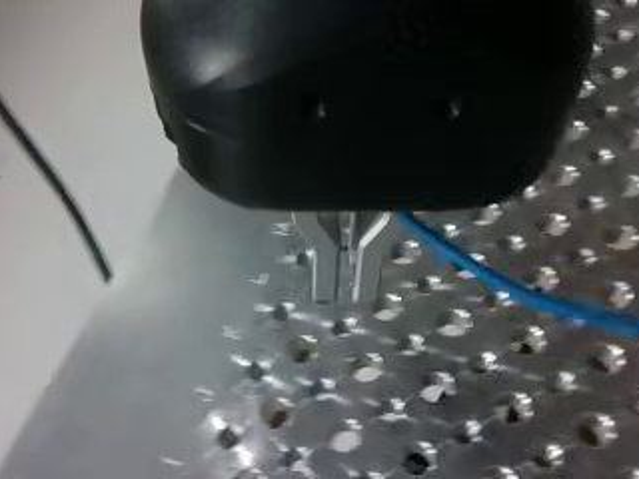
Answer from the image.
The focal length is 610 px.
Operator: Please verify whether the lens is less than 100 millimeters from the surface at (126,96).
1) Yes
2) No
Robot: 2
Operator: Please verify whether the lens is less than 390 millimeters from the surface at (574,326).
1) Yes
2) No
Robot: 1
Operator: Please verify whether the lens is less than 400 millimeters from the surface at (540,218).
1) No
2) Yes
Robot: 2
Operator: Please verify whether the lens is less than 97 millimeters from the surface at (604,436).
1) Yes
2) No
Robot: 2
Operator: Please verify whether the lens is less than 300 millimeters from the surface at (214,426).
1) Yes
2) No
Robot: 1
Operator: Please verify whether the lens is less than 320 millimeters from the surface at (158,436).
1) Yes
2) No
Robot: 1
